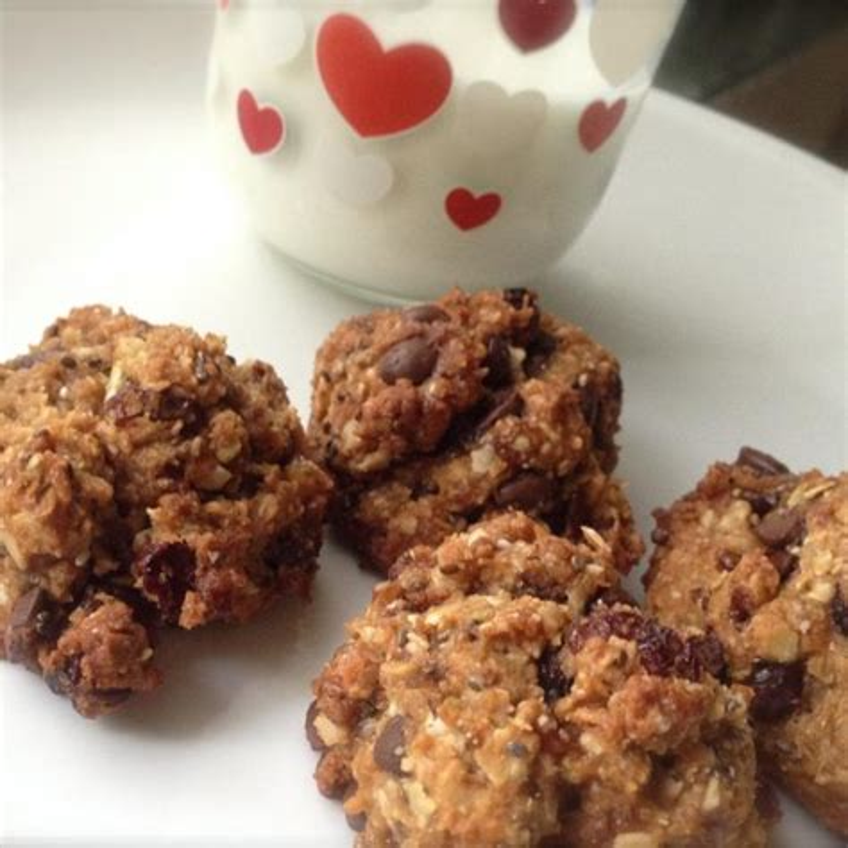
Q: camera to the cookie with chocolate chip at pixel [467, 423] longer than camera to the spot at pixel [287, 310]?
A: no
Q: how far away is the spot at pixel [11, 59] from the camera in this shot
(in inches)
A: 16.8 inches
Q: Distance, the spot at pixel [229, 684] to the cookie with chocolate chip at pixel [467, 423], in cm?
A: 5.6 centimetres
